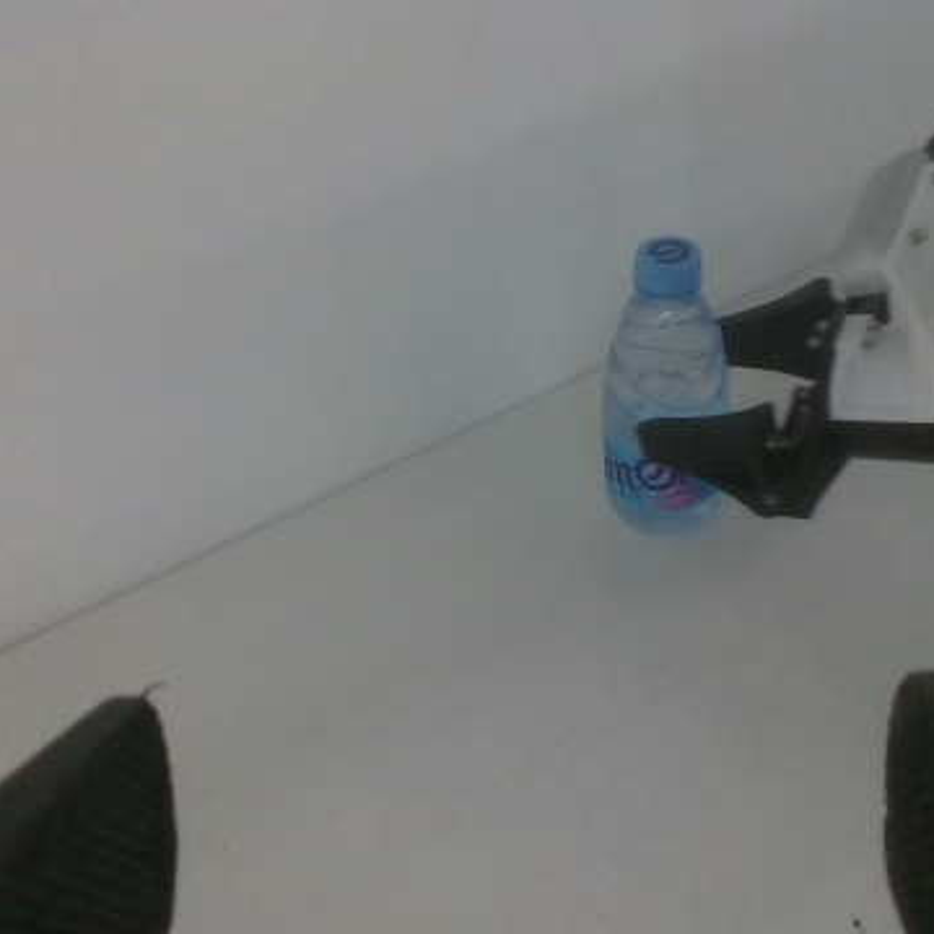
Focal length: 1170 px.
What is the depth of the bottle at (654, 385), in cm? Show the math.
Real size ≈ 6.3 cm
Edge pixels: (603, 385), (730, 385)
Size in the image = 730 - 603 = 127 px
Depth = focal length · real size / size in the image = 1170 · 6.3 / 127 = 58.0 cm
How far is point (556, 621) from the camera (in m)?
0.60
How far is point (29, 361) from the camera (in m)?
0.54
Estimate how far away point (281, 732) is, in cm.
57.0
